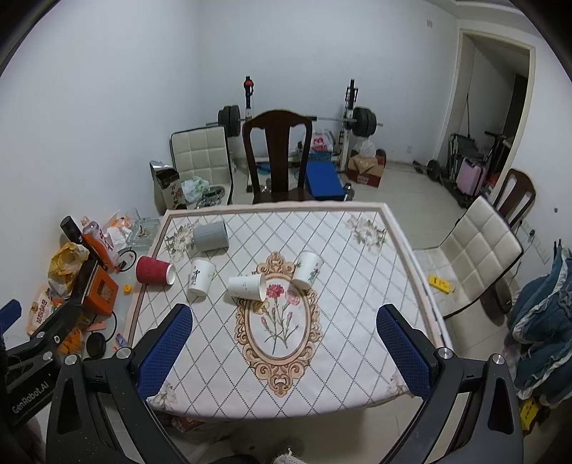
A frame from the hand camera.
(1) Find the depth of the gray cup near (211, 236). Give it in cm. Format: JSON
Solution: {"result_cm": 64.3}
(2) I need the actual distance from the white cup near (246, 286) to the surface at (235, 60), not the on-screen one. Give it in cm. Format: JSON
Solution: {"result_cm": 213.3}
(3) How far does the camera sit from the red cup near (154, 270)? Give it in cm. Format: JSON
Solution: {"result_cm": 55.6}
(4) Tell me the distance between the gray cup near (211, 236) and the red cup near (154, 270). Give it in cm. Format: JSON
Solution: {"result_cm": 20.4}
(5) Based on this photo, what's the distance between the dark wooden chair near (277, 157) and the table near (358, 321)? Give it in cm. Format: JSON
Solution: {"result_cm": 109.9}
